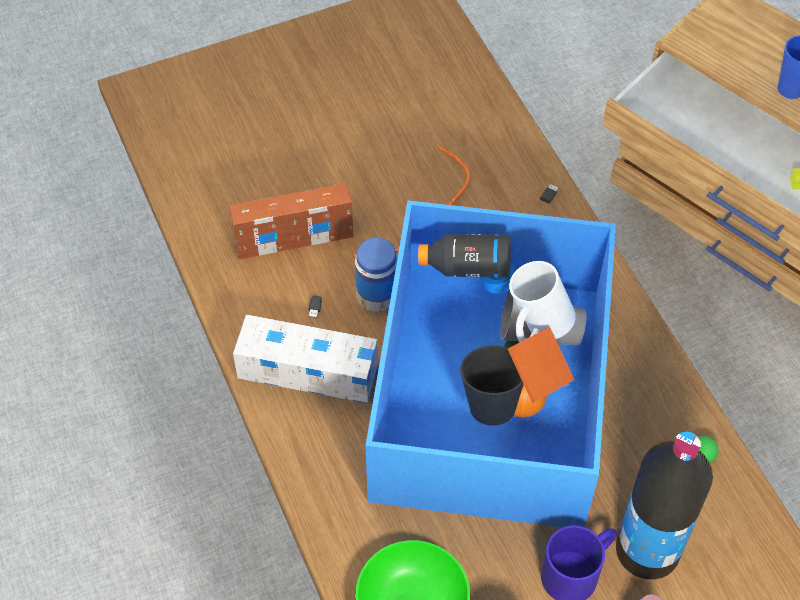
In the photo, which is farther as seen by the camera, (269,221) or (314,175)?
(314,175)

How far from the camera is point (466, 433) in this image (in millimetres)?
2010

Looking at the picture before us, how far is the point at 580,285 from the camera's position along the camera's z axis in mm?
2135

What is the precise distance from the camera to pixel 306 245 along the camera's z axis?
2190 millimetres

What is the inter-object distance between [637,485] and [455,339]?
444 mm

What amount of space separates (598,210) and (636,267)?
0.165 m

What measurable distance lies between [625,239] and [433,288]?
97.4cm

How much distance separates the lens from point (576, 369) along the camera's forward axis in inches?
81.45

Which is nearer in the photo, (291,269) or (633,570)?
(633,570)

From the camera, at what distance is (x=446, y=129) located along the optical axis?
7.625ft

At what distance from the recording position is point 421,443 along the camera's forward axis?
2.001 metres

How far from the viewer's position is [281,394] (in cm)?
204.8

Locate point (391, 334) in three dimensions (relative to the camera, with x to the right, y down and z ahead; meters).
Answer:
(-0.012, 0.047, 1.933)

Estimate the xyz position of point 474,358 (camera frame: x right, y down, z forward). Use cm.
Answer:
(10.2, 8.0, 192.7)

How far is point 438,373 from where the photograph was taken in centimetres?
206.5

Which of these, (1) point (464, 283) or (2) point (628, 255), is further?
(2) point (628, 255)

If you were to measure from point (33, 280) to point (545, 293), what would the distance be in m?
1.374
